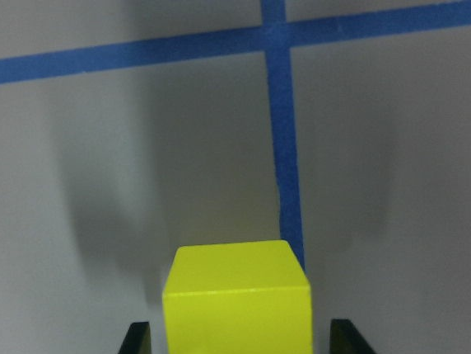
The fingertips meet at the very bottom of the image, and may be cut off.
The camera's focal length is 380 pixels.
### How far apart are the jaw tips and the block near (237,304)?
About 4.0 centimeters straight-line.

